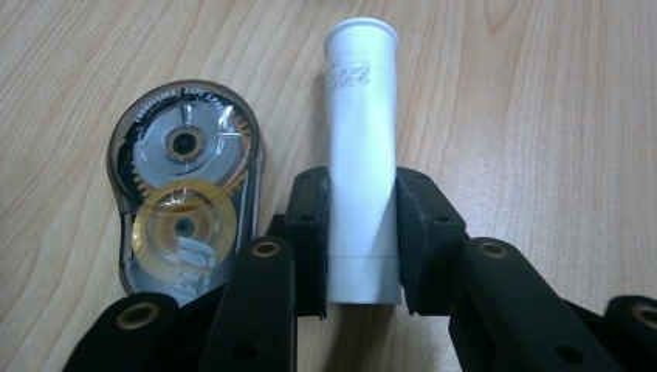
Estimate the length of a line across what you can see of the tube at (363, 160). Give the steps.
Real span ≈ 1.8 cm
Edge pixels: (329, 160), (396, 160)
Span in the image = 396 − 329 = 67 px
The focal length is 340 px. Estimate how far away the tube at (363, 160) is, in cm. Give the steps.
Depth = focal length × real span / span in the image = 340 × 1.8 / 67 = 9.1 cm
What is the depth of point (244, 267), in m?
0.067
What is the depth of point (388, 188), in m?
0.089
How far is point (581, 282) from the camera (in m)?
0.105
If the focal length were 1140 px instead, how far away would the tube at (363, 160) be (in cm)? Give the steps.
Depth = focal length × real span / span in the image = 1140 × 1.8 / 67 = 30.6 cm
